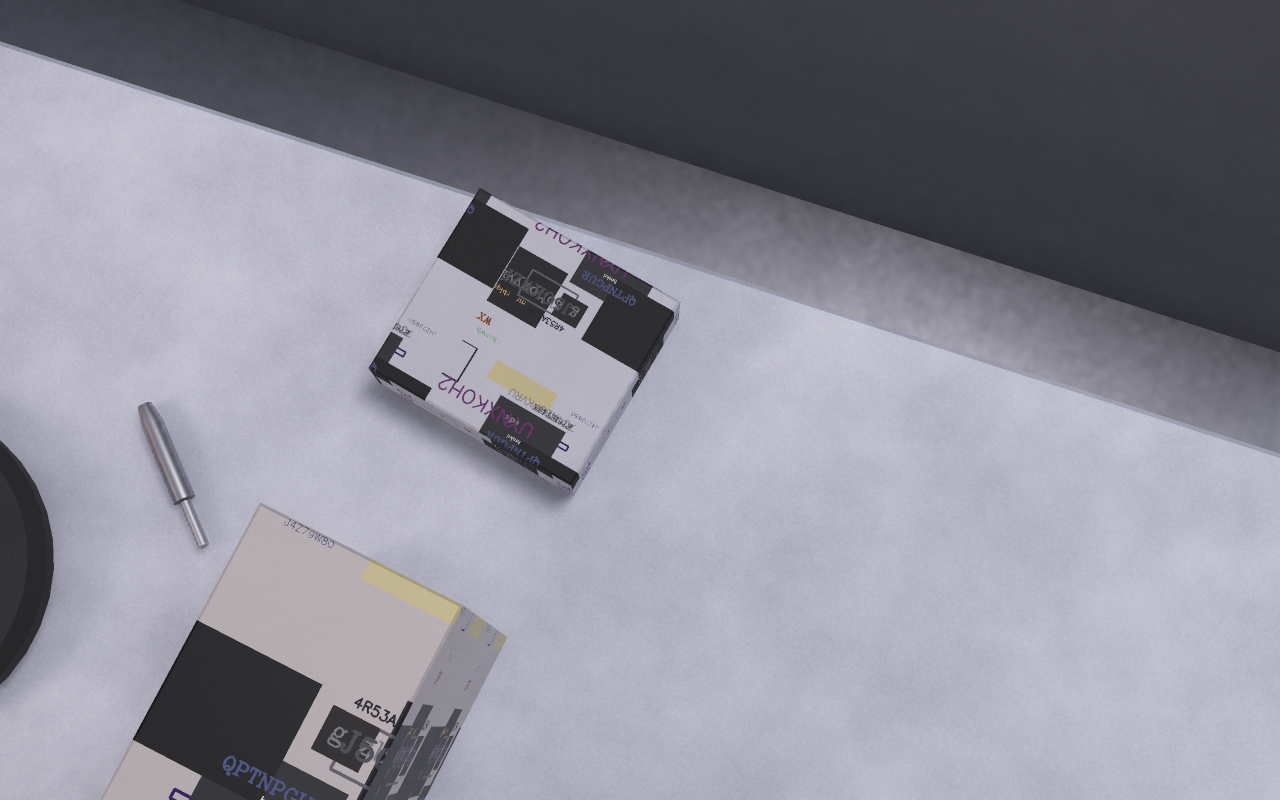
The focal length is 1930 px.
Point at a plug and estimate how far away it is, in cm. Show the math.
Position in the image: (171, 468)
Edges: (143, 403), (204, 547)
Apparent size = sqrt((204 - 143)**2 + (547 - 403)**2) = 156 px
True size ~ 5.5 cm
Depth = focal length * true size / apparent size = 1930 * 5.5 / 156 = 68.0 cm
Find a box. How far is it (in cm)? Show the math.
Position in the image: (526, 341)
Edges: (423, 280), (629, 400)
Apparent size = sqrt((629 - 423)**2 + (400 - 280)**2) = 238 px
True size ~ 8.1 cm
Depth = focal length * true size / apparent size = 1930 * 8.1 / 238 = 65.7 cm
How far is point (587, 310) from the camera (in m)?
0.653
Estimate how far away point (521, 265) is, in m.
0.656
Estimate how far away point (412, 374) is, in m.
0.650
